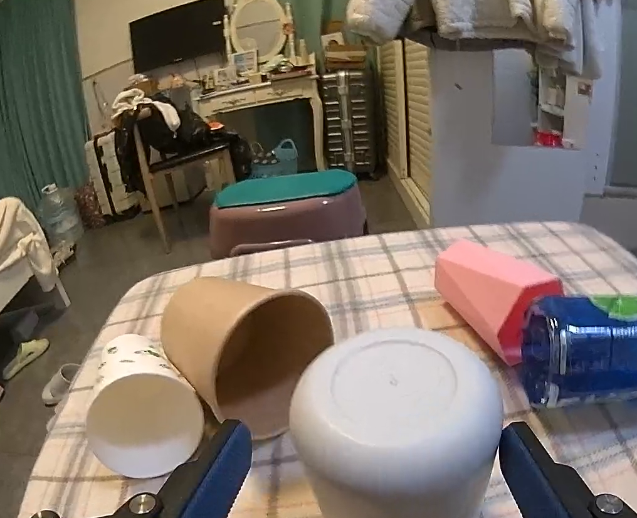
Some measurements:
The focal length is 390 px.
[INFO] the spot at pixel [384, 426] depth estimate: 0.09 m
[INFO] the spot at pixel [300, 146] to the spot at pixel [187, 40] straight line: 1.15 m
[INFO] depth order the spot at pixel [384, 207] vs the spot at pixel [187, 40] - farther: the spot at pixel [187, 40]
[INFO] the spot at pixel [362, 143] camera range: 2.24 m
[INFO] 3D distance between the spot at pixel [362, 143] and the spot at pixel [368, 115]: 0.18 m
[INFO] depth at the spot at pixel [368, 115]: 2.16 m
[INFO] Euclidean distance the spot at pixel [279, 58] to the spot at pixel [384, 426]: 2.51 m
